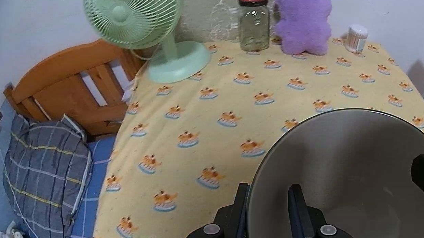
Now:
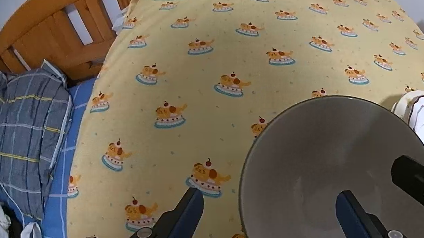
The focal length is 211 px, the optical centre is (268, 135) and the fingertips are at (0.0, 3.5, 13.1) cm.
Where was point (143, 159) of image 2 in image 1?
[147, 232]
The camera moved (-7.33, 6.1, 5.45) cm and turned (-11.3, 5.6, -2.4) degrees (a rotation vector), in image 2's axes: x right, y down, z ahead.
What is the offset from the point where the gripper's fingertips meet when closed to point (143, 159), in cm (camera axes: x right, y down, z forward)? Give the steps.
Same point in image 1: (147, 232)
Lens distortion: too large to triangulate
Estimated depth ≈ 19.5 cm
Right of the camera ≈ -13.4 cm
Down from the camera ≈ 2.6 cm
Offset = (right, down, depth) − fingertips = (-13.4, 2.6, 19.5) − (0.0, 3.5, 13.1) = (-13.4, -0.9, 6.4) cm
If I closed now, would that point be between the fingertips? no
